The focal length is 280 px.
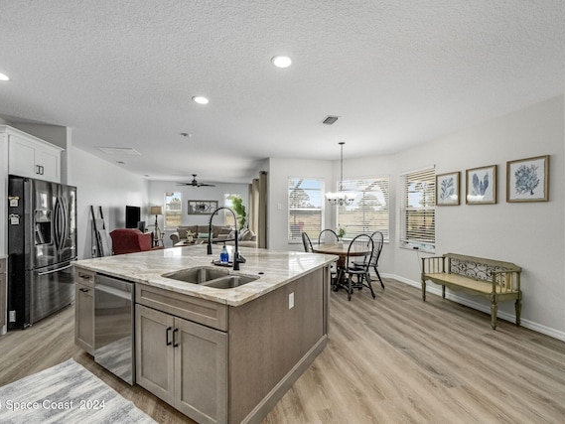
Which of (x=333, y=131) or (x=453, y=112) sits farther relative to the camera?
(x=333, y=131)

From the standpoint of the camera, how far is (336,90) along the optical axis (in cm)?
278

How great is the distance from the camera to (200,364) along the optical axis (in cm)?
165

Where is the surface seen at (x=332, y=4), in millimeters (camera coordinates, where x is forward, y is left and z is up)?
(1640, -295, 1233)

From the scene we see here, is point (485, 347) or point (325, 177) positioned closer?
point (485, 347)

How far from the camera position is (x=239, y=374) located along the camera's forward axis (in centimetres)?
160

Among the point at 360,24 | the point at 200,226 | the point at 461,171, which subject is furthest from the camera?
the point at 200,226

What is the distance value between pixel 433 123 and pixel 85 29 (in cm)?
391

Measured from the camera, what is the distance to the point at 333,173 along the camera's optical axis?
628cm

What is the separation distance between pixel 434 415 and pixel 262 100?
3100 mm

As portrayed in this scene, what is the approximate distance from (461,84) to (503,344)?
2.65 m

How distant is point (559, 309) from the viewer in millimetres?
2948

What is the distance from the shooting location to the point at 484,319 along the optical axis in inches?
137

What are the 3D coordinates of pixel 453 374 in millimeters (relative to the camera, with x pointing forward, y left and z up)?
(2302, -1425, -1359)

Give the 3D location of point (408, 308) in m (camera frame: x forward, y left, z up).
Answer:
(3.88, -1.77, -1.36)

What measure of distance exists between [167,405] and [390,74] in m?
3.15

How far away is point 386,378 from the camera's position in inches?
88.8

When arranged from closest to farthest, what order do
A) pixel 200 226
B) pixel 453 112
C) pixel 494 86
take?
1. pixel 494 86
2. pixel 453 112
3. pixel 200 226

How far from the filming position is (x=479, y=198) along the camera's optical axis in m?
3.80

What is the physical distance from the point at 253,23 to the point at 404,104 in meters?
2.06

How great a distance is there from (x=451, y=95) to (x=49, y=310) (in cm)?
528

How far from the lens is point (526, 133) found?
10.7ft

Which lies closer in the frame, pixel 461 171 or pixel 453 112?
pixel 453 112
